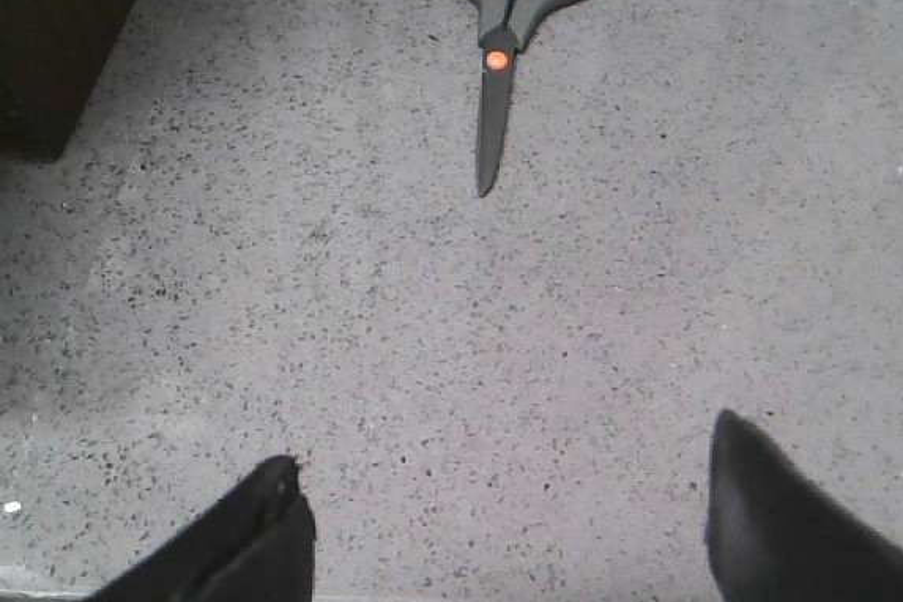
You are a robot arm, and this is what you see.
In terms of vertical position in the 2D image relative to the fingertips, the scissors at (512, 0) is further up.
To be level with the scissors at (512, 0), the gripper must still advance 33.9 centimeters.
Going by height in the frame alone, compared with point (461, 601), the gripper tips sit higher.
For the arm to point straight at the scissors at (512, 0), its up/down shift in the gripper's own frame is 7.1 centimeters up.
